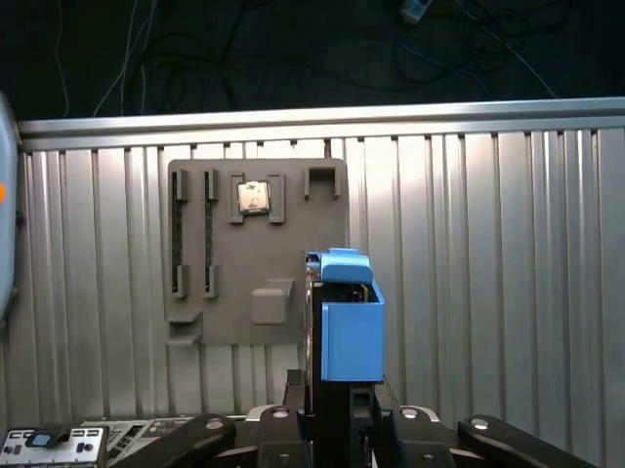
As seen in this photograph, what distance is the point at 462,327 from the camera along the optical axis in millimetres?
460

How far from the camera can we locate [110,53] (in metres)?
1.30

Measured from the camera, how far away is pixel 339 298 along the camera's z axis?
0.12 metres

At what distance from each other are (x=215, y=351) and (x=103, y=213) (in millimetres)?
214

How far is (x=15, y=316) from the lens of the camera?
1.512ft

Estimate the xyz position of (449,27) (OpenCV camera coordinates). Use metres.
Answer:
(0.463, -0.715, 1.291)

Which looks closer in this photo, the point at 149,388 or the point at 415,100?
the point at 149,388

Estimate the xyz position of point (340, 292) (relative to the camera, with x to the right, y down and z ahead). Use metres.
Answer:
(0.009, 0.017, 0.123)

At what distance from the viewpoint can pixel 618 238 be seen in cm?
46.0

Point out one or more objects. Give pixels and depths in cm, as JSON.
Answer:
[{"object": "ribbed silver metal bench", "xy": [508, 292], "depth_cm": 46.0}, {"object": "small square silver chip", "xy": [254, 197], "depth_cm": 43.9}, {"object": "grey rectangular fixture plate", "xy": [225, 292], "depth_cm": 45.3}]

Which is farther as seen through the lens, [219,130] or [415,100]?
[415,100]

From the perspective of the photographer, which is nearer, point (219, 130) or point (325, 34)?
point (219, 130)

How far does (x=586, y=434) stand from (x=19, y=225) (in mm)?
728

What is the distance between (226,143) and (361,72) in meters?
0.98

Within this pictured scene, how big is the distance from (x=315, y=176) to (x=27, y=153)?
0.35 meters

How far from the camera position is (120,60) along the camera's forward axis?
1298 mm

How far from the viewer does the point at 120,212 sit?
459mm

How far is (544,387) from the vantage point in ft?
1.51
